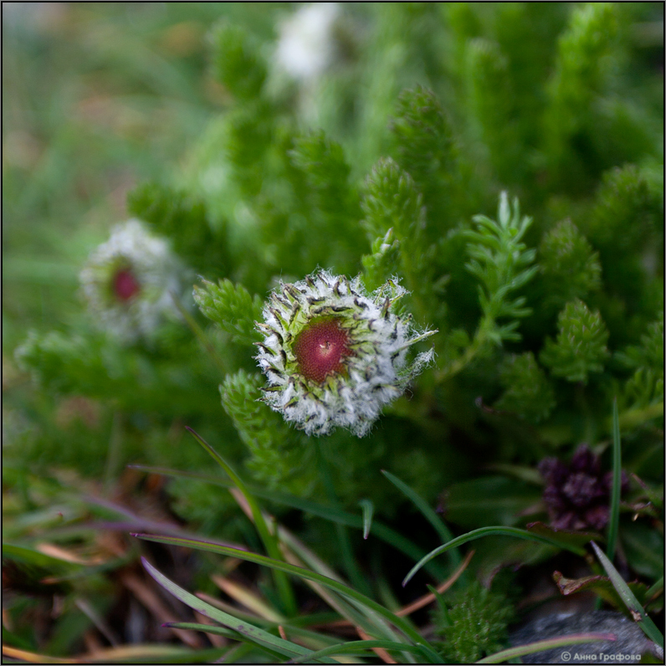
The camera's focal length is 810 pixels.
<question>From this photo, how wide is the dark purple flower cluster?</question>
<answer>0.5 inches</answer>
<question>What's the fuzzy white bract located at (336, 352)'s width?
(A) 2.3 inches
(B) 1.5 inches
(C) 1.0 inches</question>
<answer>(C)</answer>
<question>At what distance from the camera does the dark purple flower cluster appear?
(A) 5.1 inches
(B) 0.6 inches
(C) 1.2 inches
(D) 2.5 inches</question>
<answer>(A)</answer>
